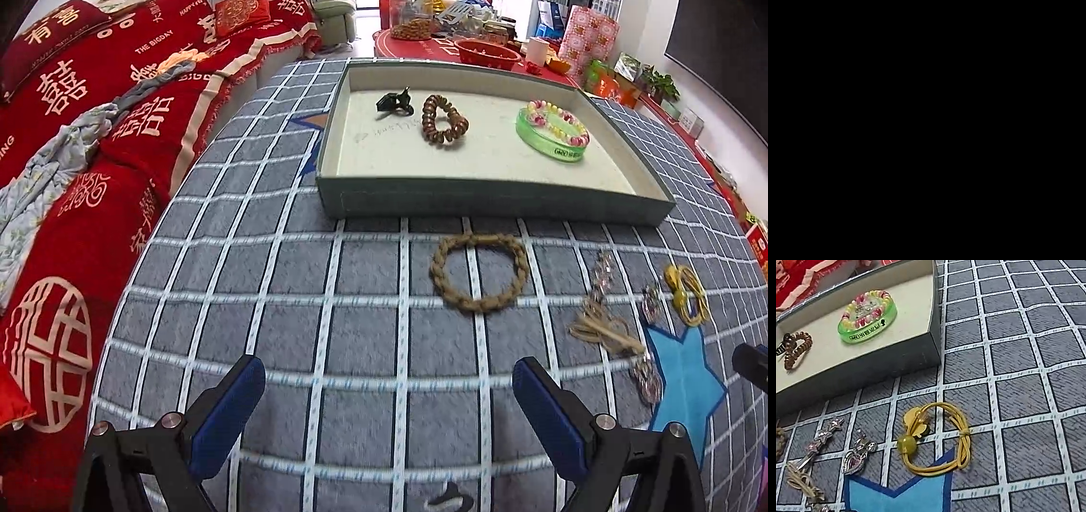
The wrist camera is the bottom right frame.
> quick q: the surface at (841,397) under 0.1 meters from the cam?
no
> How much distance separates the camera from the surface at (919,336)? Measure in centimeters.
19.9 centimeters
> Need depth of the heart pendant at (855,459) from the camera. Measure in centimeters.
18.5 centimeters
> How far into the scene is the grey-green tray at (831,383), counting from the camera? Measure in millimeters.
230 millimeters
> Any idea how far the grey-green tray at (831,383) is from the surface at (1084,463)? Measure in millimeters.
211 millimeters
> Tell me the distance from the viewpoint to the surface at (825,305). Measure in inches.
15.4 inches
